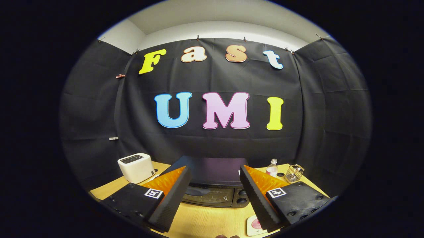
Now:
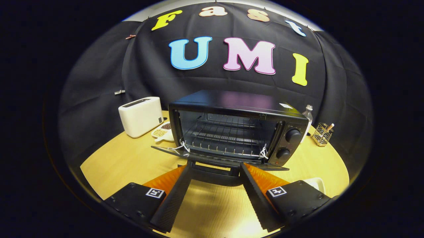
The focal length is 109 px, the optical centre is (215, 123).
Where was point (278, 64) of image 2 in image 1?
[253, 114]
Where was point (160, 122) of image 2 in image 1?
[153, 174]
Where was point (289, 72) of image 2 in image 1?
[263, 120]
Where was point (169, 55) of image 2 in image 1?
[155, 111]
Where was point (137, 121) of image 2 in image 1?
[135, 174]
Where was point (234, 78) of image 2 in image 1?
[212, 136]
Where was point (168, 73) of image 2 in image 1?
[155, 129]
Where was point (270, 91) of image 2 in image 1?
[246, 143]
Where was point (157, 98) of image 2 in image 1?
[148, 156]
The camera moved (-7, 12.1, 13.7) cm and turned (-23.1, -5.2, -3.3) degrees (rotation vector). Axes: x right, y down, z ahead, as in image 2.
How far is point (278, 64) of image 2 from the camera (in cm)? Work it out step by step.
In image 1: (253, 114)
Lens distortion: too large to triangulate
Depth: about 56.0 cm
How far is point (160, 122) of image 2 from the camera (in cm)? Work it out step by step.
In image 1: (153, 174)
Lens distortion: too large to triangulate
Depth: about 52.4 cm
